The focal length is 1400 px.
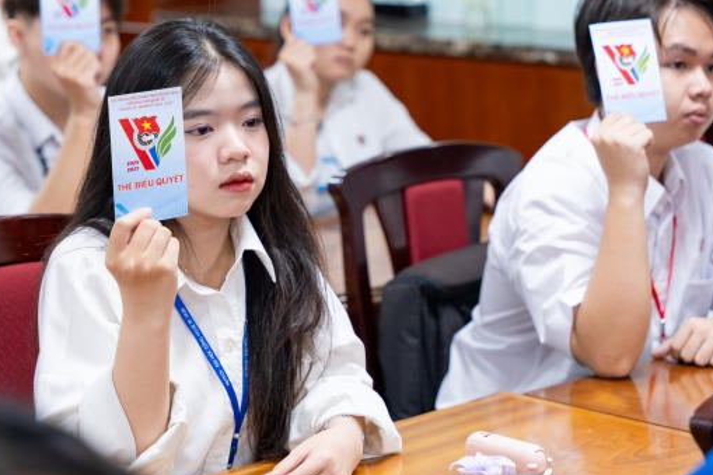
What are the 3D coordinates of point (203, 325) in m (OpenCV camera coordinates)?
(-0.21, 0.12, 1.93)

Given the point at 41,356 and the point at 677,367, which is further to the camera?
the point at 677,367

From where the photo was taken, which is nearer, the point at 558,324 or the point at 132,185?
the point at 132,185

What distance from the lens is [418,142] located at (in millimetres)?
4242

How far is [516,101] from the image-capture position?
15.7 ft

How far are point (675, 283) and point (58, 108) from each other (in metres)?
1.52

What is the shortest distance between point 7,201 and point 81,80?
33cm

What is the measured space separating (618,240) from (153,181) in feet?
2.74

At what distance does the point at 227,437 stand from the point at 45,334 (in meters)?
0.29

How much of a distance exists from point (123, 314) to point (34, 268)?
1.72ft

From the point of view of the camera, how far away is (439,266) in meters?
2.70

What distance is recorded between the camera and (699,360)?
2277 millimetres

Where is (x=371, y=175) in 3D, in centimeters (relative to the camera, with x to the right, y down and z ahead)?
(3, -12, 276)

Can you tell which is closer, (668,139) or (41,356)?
(41,356)

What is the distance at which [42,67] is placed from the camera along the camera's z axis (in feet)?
10.5

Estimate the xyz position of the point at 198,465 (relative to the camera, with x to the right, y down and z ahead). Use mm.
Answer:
(-213, 308, 1896)

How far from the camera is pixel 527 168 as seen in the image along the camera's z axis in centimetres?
246

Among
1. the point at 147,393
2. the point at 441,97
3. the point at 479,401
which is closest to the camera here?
the point at 147,393

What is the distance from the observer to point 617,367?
7.27ft

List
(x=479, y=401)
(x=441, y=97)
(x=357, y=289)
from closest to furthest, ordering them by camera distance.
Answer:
(x=479, y=401) < (x=357, y=289) < (x=441, y=97)

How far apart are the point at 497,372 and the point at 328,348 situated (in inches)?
26.1

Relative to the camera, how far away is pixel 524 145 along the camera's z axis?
481 cm

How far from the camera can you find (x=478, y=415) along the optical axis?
203 cm
